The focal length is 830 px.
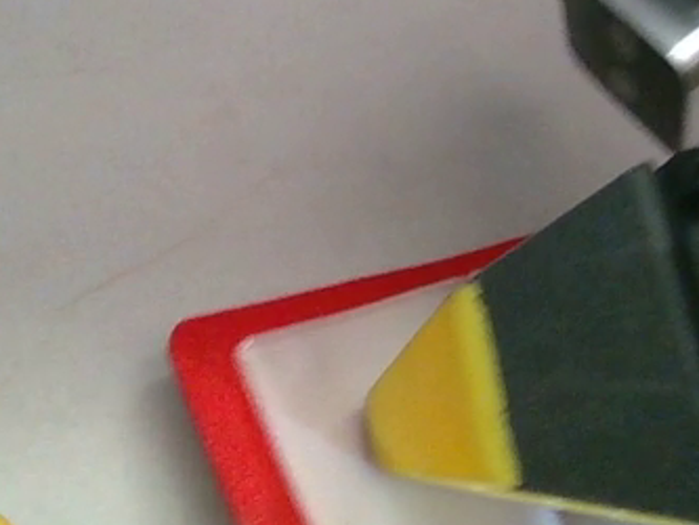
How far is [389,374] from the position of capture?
0.15 m

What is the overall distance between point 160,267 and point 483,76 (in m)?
0.10

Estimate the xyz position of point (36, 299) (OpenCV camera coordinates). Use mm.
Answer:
(-58, 7, 160)

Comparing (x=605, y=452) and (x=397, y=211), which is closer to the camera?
(x=605, y=452)

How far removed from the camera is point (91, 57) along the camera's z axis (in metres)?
0.18

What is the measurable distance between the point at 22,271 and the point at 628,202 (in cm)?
11.1

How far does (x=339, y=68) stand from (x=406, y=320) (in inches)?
2.59

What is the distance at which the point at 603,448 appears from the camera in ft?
0.40

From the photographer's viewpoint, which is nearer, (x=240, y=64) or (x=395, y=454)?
(x=395, y=454)

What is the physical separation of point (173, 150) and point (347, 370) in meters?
0.06

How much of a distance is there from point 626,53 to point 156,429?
120 mm

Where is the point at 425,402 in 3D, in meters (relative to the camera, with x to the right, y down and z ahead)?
(0.013, 0.024, 0.144)

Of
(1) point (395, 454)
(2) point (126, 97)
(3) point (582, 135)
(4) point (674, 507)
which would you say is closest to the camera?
(4) point (674, 507)

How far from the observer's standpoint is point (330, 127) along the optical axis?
198 mm

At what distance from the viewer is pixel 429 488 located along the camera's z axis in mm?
175

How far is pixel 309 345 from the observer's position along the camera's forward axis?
0.17 m

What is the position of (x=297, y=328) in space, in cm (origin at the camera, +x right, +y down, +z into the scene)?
(-1.0, 1.4, 17.3)

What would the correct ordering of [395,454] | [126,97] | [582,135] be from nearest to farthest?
[395,454] < [126,97] < [582,135]

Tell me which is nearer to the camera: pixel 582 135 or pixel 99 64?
pixel 99 64

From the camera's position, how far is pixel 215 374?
0.513 ft

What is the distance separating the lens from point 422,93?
0.696 ft

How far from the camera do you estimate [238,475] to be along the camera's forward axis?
0.495ft

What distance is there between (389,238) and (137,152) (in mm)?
59
